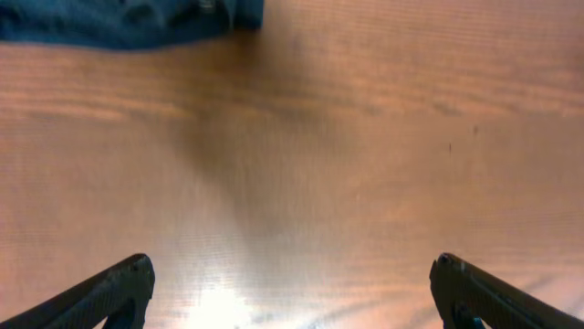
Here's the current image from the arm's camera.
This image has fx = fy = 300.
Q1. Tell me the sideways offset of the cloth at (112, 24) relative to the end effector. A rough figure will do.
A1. Left 5 in.

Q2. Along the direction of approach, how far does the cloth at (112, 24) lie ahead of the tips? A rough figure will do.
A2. 7 in.

